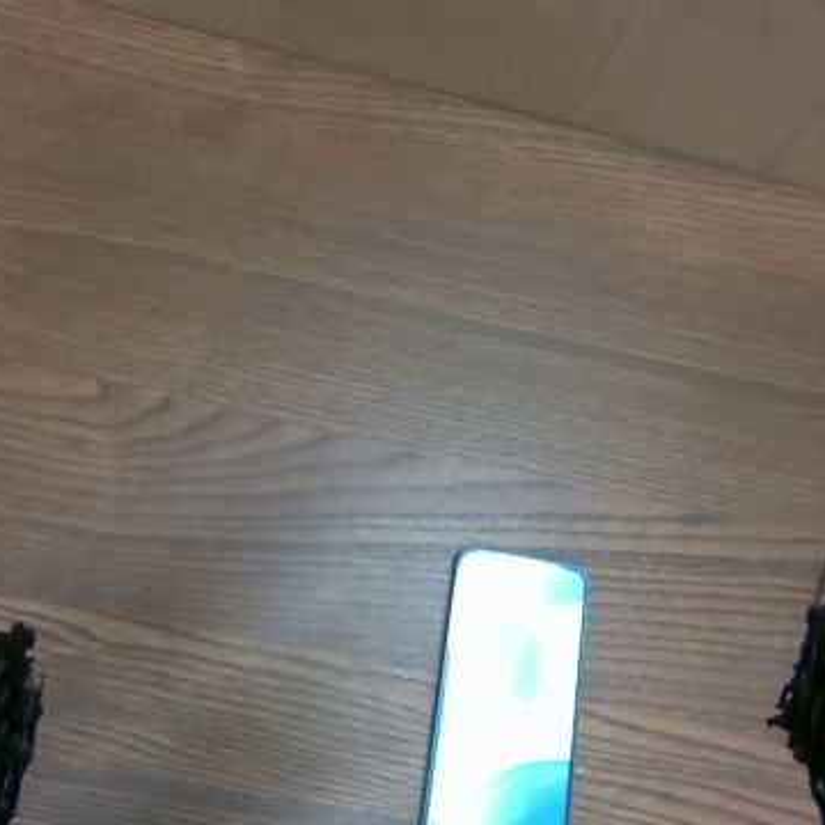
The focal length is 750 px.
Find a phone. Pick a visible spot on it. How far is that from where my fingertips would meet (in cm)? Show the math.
Where the fingertips would meet: pixel (384, 677), depth ≈ 9.5 cm
Phone: pixel (498, 782), depth ≈ 38.4 cm
Ahead = object depth − fingertip depth = 38.4 − 9.5 = 28.9 cm
Right of the fingertips ≈ 5.6 cm
Down from the fingertips ≈ 15.7 cm
Distance = √(ahead² + right² + down²) = √(28.9² + 5.6² + 15.7²) = 33.4 cm
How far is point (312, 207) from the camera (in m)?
0.475
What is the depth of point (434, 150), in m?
0.501
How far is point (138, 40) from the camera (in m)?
0.493
